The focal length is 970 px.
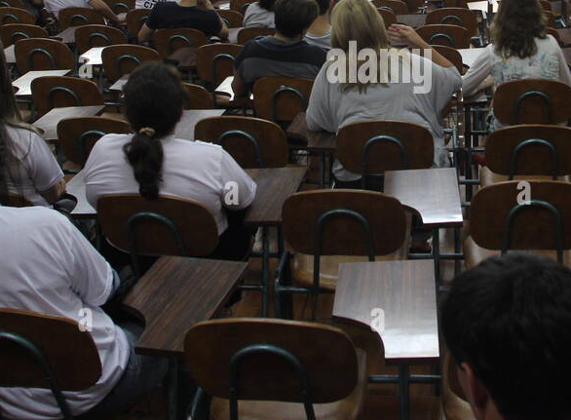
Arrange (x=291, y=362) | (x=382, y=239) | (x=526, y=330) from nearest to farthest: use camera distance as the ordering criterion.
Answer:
(x=526, y=330)
(x=291, y=362)
(x=382, y=239)

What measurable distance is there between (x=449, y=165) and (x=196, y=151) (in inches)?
67.2

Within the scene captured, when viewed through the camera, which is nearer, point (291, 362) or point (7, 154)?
point (291, 362)

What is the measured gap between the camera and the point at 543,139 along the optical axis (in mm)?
4144

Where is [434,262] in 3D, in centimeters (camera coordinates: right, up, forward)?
(50, -18, 328)

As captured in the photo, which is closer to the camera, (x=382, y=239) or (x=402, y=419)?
(x=402, y=419)

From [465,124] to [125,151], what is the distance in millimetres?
3084

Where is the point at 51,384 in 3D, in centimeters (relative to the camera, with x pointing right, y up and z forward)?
(-61, -46, 270)

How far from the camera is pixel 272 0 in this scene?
671 cm

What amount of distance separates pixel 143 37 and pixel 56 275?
468 cm

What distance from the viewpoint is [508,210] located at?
346cm

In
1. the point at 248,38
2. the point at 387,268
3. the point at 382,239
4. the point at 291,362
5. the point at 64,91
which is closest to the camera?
the point at 291,362

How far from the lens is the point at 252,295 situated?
183 inches

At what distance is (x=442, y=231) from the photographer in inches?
203

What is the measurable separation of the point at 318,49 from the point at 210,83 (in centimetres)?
129

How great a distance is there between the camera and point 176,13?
6.90 meters

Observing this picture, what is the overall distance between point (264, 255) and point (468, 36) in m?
3.40

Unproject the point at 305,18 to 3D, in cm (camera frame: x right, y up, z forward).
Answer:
(11, 103, 514)

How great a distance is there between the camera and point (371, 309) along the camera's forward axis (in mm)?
2686

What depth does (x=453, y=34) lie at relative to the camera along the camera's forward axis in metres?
6.54

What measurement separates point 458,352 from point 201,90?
3.82 meters

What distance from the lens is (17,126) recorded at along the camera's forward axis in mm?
3873

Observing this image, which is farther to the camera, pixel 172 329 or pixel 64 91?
pixel 64 91
